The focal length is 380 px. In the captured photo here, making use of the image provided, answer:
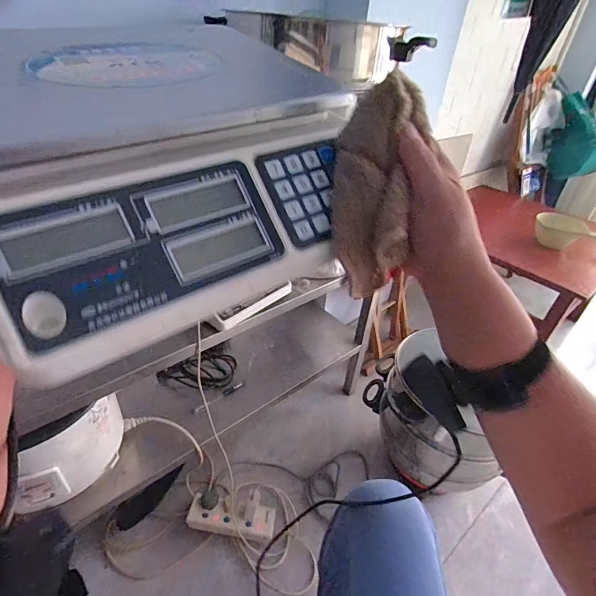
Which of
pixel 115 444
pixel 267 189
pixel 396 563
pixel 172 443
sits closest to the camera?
pixel 267 189

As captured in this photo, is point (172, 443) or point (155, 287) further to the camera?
point (172, 443)

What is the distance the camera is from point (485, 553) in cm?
90.3

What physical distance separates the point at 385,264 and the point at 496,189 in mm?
1909

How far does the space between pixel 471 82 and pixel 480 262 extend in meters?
1.496

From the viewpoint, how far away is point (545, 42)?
1.046 metres

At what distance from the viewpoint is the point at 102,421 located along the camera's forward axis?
70.4 cm

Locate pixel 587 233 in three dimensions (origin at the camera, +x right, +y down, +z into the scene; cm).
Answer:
(92.6, -20.5, 122.2)

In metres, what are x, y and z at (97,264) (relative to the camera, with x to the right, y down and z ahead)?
(-0.118, -0.019, 0.225)

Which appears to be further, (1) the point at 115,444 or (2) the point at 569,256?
(2) the point at 569,256

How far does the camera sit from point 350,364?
1.276 metres

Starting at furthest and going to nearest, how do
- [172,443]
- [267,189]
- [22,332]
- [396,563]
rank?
1. [172,443]
2. [396,563]
3. [267,189]
4. [22,332]

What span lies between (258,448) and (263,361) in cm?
24.3

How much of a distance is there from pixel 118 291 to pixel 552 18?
1313mm

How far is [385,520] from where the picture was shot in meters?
0.547

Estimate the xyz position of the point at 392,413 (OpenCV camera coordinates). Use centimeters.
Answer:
(23.1, 28.2, 93.5)

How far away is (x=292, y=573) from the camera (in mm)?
843

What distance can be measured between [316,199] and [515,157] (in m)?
1.905

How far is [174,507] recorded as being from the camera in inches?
36.54

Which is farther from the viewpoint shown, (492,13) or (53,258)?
(492,13)

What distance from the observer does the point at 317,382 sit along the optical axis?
1.260m

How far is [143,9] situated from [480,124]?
1.449m

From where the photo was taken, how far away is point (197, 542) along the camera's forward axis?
0.911 meters
